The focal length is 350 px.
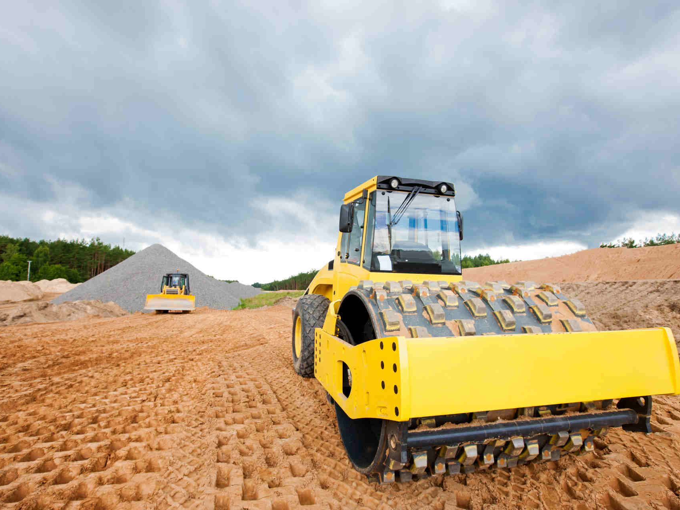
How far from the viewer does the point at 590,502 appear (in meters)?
2.07

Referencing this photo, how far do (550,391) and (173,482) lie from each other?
229 cm

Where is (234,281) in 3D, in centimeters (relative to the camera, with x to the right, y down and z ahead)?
(-1250, 313, 4116)

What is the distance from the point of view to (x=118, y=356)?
6.10 metres

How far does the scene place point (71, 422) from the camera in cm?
310

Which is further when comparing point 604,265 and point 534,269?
point 534,269

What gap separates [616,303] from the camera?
6.61 metres

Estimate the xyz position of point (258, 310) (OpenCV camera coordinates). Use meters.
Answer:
(-4.69, 3.23, 20.17)

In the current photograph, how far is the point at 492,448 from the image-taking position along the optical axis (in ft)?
6.20

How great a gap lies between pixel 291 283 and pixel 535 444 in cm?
4377

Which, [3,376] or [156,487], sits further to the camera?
[3,376]

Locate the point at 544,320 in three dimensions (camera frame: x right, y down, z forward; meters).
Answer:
(1.22, 0.39, 2.12)

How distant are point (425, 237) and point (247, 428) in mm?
2548

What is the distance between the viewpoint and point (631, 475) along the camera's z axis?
91.9 inches

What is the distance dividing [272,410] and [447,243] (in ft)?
8.32

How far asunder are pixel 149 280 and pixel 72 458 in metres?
25.6

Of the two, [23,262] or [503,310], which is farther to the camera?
[23,262]

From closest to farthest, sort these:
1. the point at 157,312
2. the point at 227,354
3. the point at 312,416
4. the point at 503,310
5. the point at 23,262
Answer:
1. the point at 503,310
2. the point at 312,416
3. the point at 227,354
4. the point at 157,312
5. the point at 23,262

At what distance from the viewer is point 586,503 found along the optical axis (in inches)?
81.3

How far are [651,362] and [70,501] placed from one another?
3352mm

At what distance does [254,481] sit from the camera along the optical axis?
2270mm

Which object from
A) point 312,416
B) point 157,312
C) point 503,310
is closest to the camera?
point 503,310

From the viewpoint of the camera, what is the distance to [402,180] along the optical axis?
374cm
